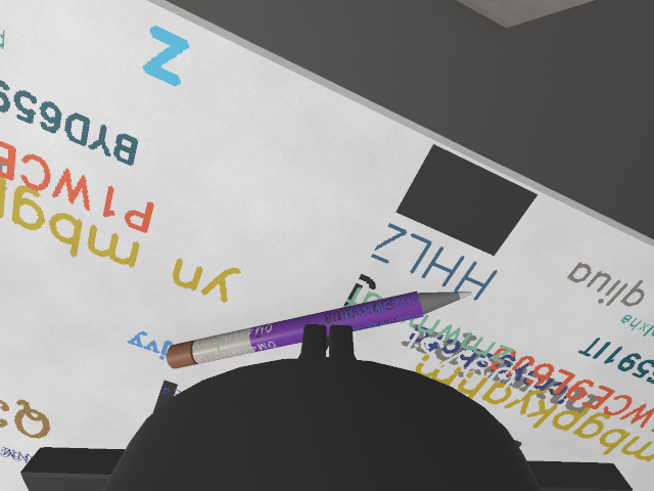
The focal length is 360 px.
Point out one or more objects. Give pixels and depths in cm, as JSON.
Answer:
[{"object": "pen", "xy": [294, 327], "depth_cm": 13.2}]

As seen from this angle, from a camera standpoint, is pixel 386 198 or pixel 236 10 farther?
pixel 236 10

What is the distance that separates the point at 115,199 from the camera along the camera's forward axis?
0.122 m

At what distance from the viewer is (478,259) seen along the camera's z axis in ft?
0.418

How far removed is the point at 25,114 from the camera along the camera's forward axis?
112mm

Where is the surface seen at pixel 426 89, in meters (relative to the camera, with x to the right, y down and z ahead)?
(0.254, -0.397, 0.927)

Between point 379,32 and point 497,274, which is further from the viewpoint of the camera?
point 379,32

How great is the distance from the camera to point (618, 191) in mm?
1021

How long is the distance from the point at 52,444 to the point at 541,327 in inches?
8.84

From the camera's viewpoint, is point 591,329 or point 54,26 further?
point 591,329

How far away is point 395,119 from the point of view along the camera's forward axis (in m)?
0.110

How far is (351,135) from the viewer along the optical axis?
0.366 ft

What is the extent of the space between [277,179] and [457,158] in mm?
57

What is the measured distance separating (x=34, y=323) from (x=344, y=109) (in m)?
0.145

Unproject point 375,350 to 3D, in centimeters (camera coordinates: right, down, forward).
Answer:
(1.9, 4.2, 14.5)

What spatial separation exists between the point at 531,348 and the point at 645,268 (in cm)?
4.7

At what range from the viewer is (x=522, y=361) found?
0.477 feet

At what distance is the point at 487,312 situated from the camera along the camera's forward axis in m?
0.136
